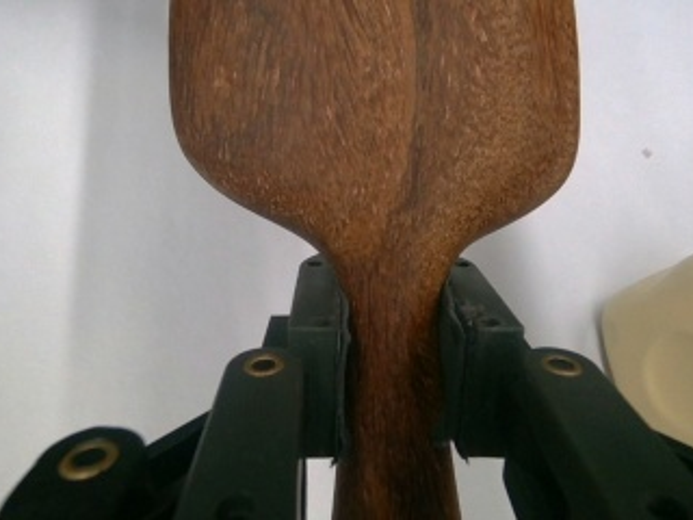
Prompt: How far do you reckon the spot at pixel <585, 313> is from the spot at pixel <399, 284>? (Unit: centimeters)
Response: Around 16.0 cm, point to point.

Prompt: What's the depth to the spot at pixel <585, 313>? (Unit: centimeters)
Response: The camera is 20.4 cm from the spot at pixel <585, 313>.

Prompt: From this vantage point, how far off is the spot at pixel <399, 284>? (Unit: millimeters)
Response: Around 76 mm.

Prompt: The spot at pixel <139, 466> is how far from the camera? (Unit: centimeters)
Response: I'd say 5.5 cm.

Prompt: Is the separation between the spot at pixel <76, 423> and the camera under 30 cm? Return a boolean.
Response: true

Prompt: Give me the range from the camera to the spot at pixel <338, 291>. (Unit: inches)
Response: 3.2 in from the camera.

